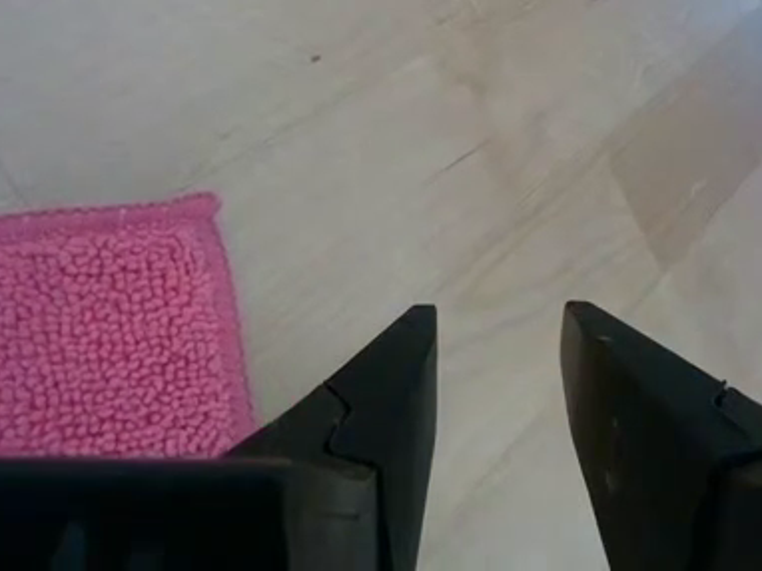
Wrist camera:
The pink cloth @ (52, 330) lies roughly 3 in from the fingertips.
